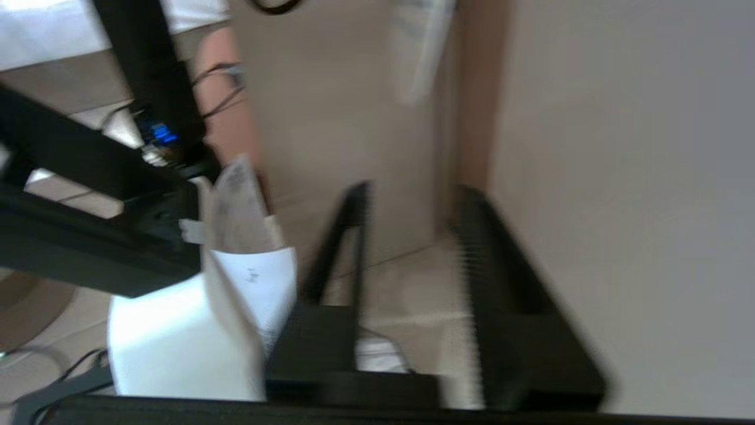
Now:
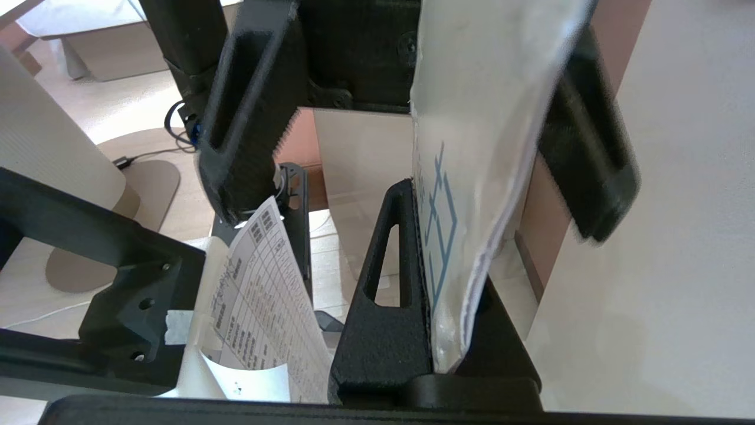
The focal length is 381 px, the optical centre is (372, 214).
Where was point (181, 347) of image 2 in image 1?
[197, 245]
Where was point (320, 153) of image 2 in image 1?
[259, 155]
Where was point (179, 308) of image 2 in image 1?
[188, 218]
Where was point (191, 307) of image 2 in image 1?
[195, 218]
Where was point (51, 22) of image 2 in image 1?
out of view
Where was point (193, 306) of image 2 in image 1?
[197, 217]
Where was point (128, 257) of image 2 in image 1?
[129, 189]
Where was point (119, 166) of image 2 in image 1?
hidden
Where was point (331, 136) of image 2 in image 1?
[268, 136]
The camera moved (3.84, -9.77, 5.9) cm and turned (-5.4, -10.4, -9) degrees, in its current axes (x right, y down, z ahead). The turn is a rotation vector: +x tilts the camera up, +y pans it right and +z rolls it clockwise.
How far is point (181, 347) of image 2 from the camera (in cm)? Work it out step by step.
In image 1: (197, 245)
Lens distortion: small
Corrected for the turn = (197, 245) rotated by (5.4, 10.4, 9) degrees = (275, 187)
Shift in y = 187 − 347 = -160 px
Pixels from centre = 187 − 214 = -27 px
Depth = (focal length × move down − pixels from centre × move ahead) ÷ shift = (381 × (-9.77) − (-27) × 5.9) ÷ (-160) = (-3722.37 − (-159.3)) ÷ (-160) = -3563.07 ÷ (-160) = 22.3 cm
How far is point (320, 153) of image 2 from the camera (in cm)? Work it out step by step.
In image 1: (259, 155)
Lens distortion: small
Corrected for the turn = (259, 155) rotated by (5.4, 10.4, 9) degrees = (343, 109)
Shift in y = 109 − 153 = -44 px
Pixels from centre = 109 − 214 = -105 px
Depth = (focal length × move down − pixels from centre × move ahead) ÷ shift = (381 × (-9.77) − (-105) × 5.9) ÷ (-44) = (-3722.37 − (-619.5)) ÷ (-44) = -3102.87 ÷ (-44) = 70.5 cm
